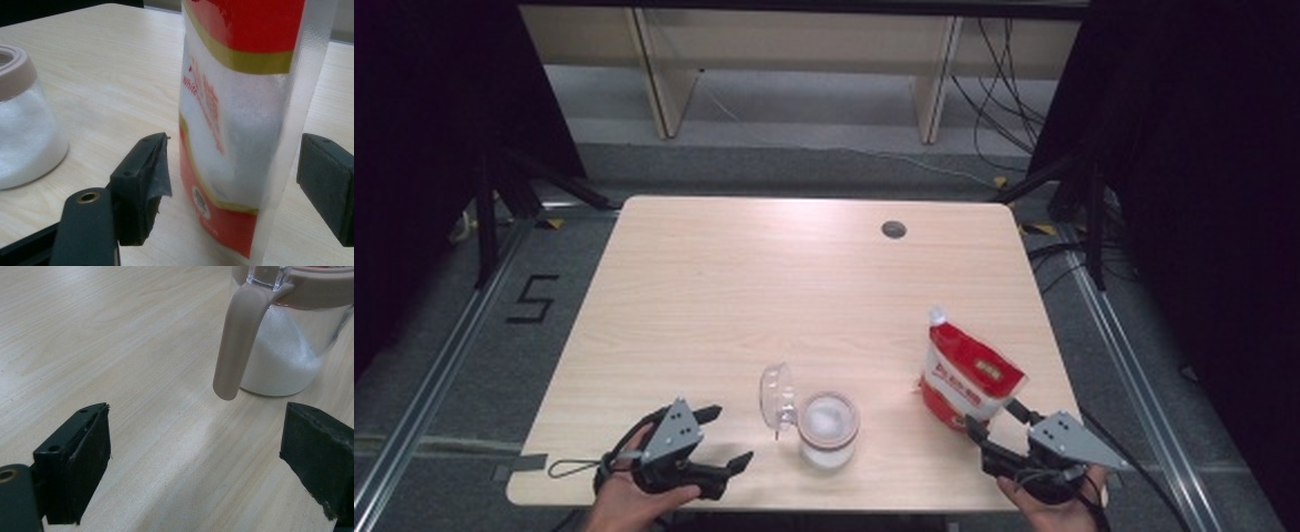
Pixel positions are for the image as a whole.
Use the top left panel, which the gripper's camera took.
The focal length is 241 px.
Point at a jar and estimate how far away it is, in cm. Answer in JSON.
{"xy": [10, 121], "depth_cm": 16.7}
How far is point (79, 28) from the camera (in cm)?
52.4
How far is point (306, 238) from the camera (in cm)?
16.9
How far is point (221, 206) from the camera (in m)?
0.121
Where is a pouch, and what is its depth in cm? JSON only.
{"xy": [242, 111], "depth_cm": 8.0}
